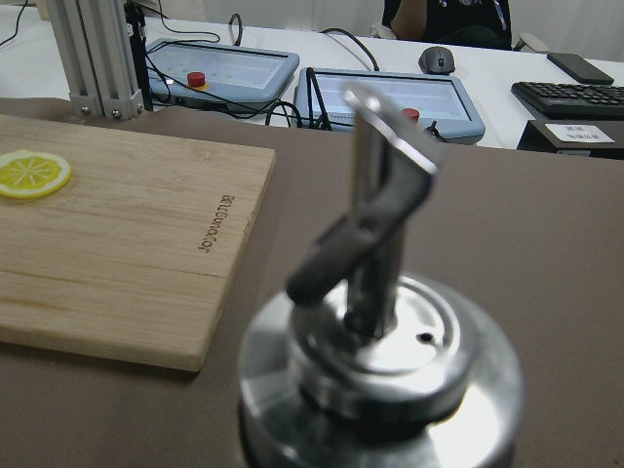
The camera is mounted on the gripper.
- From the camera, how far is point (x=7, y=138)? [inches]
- The distance between the lens and point (x=7, y=138) is 16.6 inches.
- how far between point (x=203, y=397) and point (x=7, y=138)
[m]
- The distance separating point (x=203, y=397) and point (x=7, y=138) is roughly 0.332 meters.
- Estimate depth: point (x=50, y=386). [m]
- Measured from the camera, point (x=50, y=386) is 0.257 meters away.
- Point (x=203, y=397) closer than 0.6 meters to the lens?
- yes
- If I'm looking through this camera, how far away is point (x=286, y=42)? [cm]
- From where the picture was taken, point (x=286, y=42) is about 103.5 centimeters away.
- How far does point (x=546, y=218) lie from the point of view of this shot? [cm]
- The camera is separated from point (x=546, y=218) by 41.1 centimeters.
